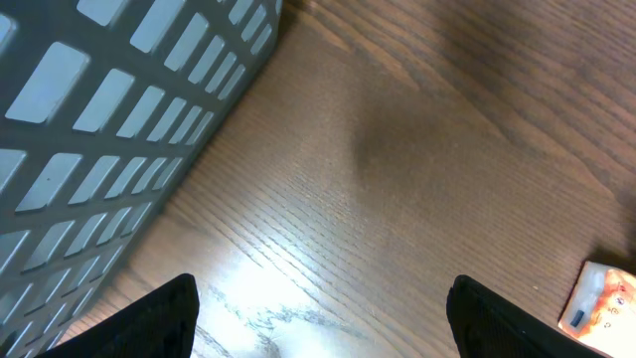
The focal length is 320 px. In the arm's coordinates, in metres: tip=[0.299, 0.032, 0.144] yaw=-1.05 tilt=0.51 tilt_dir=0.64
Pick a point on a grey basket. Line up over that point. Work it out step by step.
Grey basket: pixel (129, 71)
Going straight down, the gripper lands at: (332, 232)
Gap right in the image ≈ -0.071 m
Gap up in the image ≈ 0.075 m
Image right, in the arm's axes = (cos(yaw), sin(yaw)) = (cos(-1.05), sin(-1.05)) = (0.498, -0.867)
Image up, in the arm's axes = (-sin(yaw), cos(yaw)) = (0.867, 0.498)
Move = gap right * image right + gap up * image up = -0.071 * (0.498, -0.867) + 0.075 * (0.867, 0.498) = (0.030, 0.099) m
New position = tip + move = (0.299, 0.032) + (0.030, 0.099) = (0.329, 0.131) m
Length of the move = sqrt(0.030^2 + 0.099^2) = 0.103 m
Lined up before moving (within 0.02 m)? 0.103 >= 0.02, so no
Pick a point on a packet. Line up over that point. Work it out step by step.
Packet: pixel (597, 321)
Going straight down, the gripper lands at: (332, 232)
Gap right in the image ≈ 0.181 m
Gap up in the image ≈ -0.056 m
Image right, in the arm's axes = (cos(yaw), sin(yaw)) = (cos(-1.05), sin(-1.05)) = (0.498, -0.867)
Image up, in the arm's axes = (-sin(yaw), cos(yaw)) = (0.867, 0.498)
Move = gap right * image right + gap up * image up = 0.181 * (0.498, -0.867) + (-0.056) * (0.867, 0.498) = (0.042, -0.185) m
New position = tip + move = (0.299, 0.032) + (0.042, -0.185) = (0.341, -0.153) m
Length of the move = sqrt(0.042^2 + (-0.185)^2) = 0.190 m
Lined up before moving (within 0.02 m)? 0.190 >= 0.02, so no
